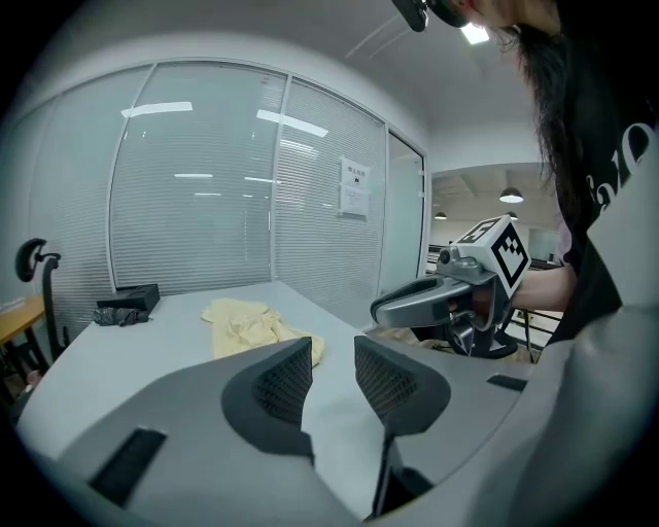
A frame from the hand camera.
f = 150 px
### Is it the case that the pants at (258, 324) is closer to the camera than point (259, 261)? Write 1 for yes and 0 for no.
1

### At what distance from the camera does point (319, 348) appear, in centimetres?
35.8

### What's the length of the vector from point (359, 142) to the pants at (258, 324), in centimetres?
158.6

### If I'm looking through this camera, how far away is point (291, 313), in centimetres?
58.9

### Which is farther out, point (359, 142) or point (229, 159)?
point (359, 142)

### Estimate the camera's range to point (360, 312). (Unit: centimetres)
155.6

